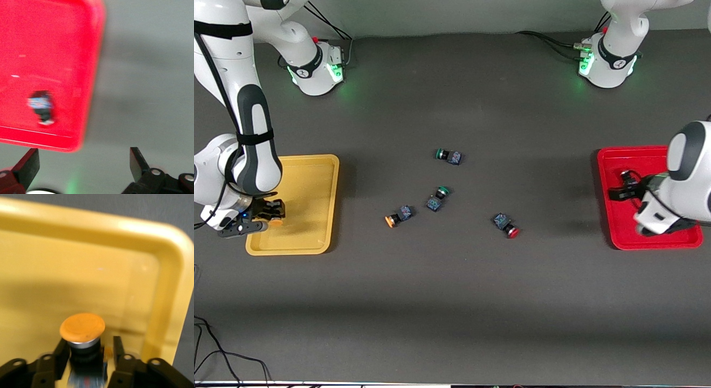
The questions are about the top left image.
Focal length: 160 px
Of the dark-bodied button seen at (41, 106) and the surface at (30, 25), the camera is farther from the dark-bodied button seen at (41, 106).
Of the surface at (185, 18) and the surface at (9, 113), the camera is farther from the surface at (9, 113).
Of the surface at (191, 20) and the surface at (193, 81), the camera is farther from the surface at (193, 81).
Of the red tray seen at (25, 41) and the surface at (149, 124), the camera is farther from the surface at (149, 124).
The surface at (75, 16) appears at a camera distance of 24.2 centimetres.
